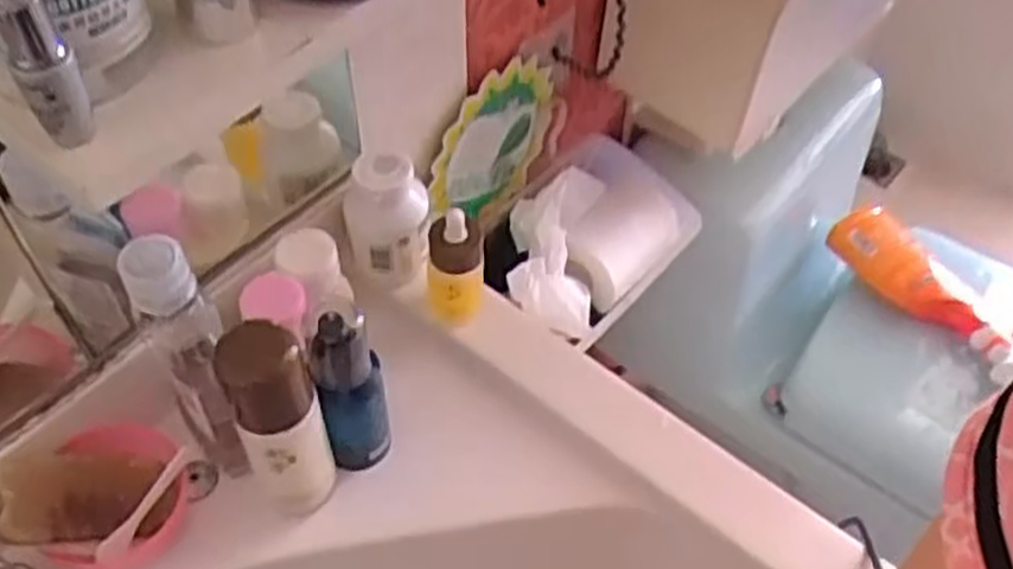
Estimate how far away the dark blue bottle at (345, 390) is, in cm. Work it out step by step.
Opposite edges: (330, 310), (372, 467)
Real size ≈ 9.1 cm
Size in the image = √((372 − 330)² + (467 − 310)²) = 163 px
Focal length ≈ 940 px
Depth = focal length × real size / size in the image = 940 × 9.1 / 163 = 52.5 cm
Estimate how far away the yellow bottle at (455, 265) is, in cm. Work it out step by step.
Opposite edges: (456, 207), (455, 324)
Real size ≈ 7.4 cm
Size in the image = √((456 − 455)² + (324 − 207)²) = 117 px
Depth = focal length × real size / size in the image = 940 × 7.4 / 117 = 59.5 cm
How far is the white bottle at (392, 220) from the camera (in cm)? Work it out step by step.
Opposite edges: (383, 152), (389, 289)
Real size ≈ 8.9 cm
Size in the image = √((389 − 383)² + (289 − 152)²) = 137 px
Depth = focal length × real size / size in the image = 940 × 8.9 / 137 = 61.1 cm
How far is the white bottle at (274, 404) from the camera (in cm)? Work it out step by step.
Opposite edges: (245, 320), (309, 512)
Real size ≈ 10.7 cm
Size in the image = √((309 − 245)² + (512 − 320)²) = 202 px
Depth = focal length × real size / size in the image = 940 × 10.7 / 202 = 49.8 cm
